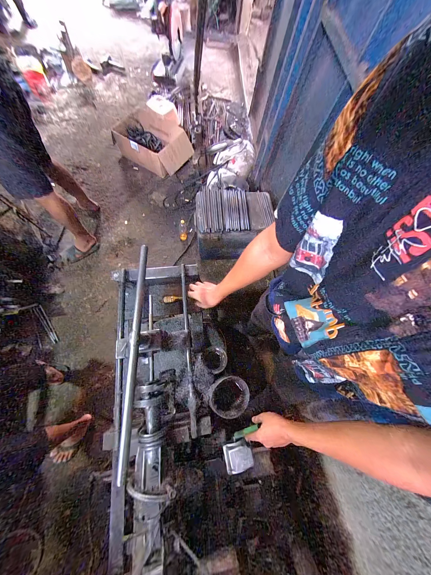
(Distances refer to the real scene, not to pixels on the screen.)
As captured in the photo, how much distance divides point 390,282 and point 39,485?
165.8 cm

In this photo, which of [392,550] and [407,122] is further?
[392,550]

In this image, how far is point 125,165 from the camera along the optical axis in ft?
5.656

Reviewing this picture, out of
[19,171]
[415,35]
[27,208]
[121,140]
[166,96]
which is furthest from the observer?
[166,96]

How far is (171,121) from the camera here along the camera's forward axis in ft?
5.872

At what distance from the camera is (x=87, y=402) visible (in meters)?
1.117

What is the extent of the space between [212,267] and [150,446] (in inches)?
44.76

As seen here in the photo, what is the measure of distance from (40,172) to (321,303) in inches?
65.46

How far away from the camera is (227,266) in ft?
4.835

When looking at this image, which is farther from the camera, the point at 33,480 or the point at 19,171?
the point at 19,171

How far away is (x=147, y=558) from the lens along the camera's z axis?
38.4cm

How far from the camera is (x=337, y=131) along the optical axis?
212 mm

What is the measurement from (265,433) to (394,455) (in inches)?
10.60

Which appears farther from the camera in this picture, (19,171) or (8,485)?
(19,171)

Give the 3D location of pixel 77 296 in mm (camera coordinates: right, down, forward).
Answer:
(-1000, 63, 1394)

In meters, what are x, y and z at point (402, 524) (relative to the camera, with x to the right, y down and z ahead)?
(0.607, 0.769, 0.624)

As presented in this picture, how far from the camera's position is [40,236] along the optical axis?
1399mm

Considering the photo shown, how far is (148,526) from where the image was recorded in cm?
40.2

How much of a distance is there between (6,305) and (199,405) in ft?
4.137

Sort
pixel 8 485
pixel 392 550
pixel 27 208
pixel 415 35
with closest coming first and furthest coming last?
pixel 415 35 → pixel 392 550 → pixel 8 485 → pixel 27 208

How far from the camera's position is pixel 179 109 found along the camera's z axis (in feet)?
6.236

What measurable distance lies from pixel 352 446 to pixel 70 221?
5.668 feet

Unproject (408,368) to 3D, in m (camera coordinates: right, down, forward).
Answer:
(0.203, 0.084, 0.201)
